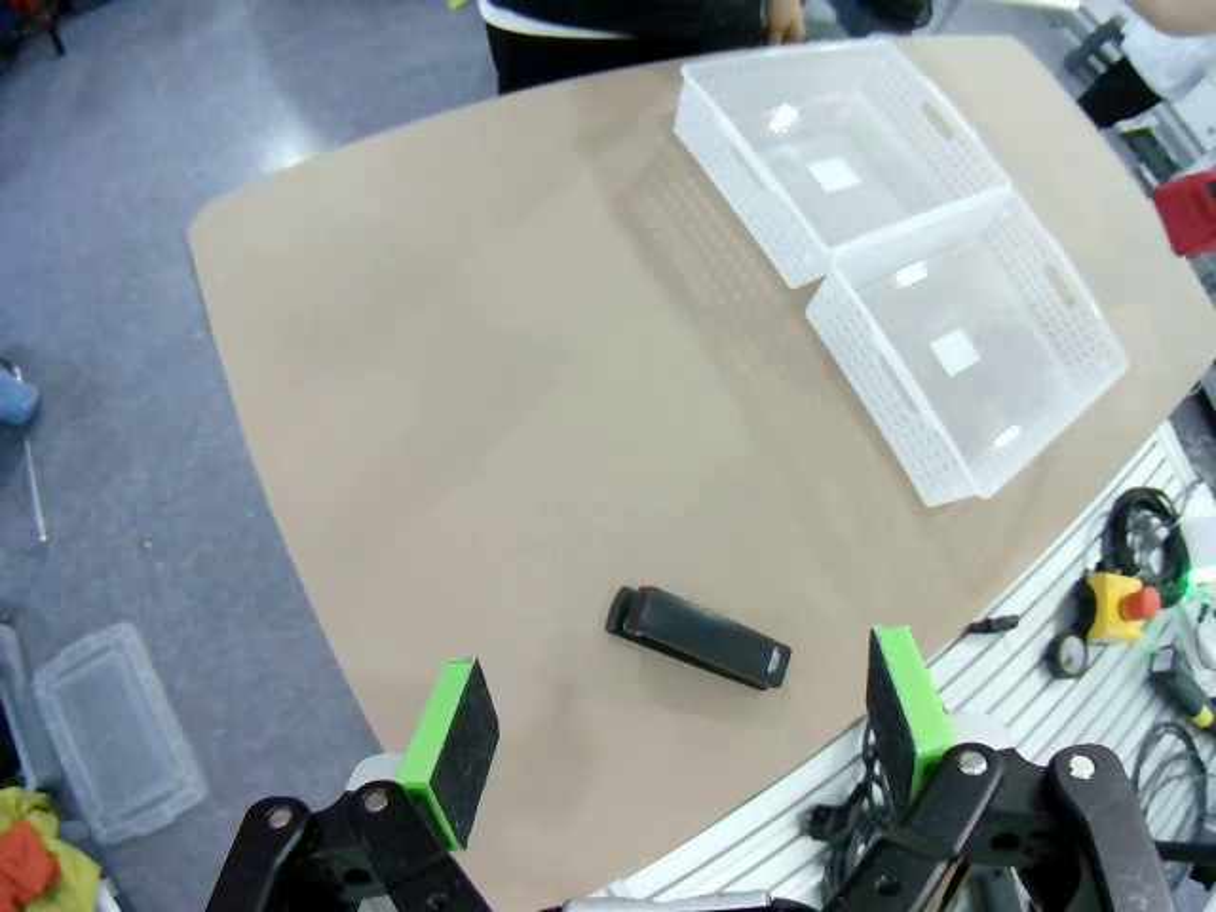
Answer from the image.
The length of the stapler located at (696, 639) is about 12 cm.
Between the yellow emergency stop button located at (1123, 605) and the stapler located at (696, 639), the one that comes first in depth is the stapler.
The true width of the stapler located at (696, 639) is 4 cm.
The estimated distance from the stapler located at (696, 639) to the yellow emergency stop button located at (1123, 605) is 58 cm.
